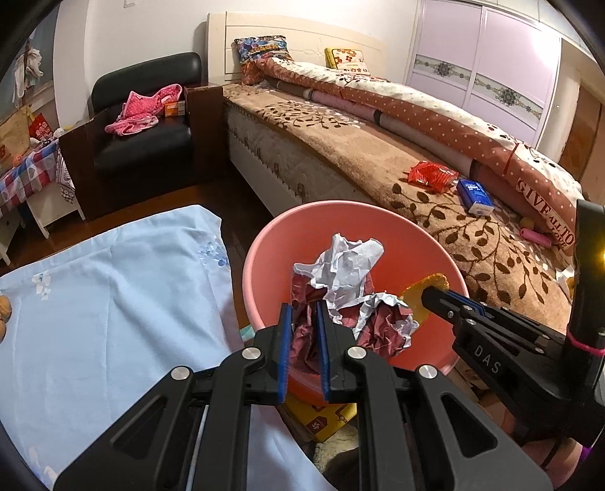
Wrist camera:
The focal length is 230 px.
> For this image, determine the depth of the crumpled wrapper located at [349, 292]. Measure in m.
around 0.130 metres
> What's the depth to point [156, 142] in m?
around 0.899 metres
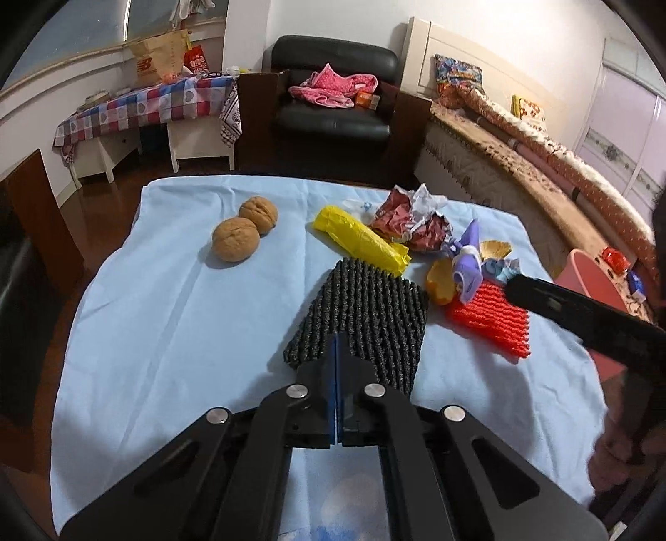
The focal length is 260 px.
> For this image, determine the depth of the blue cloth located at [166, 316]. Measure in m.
around 0.157 metres
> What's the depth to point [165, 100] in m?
around 0.823 metres
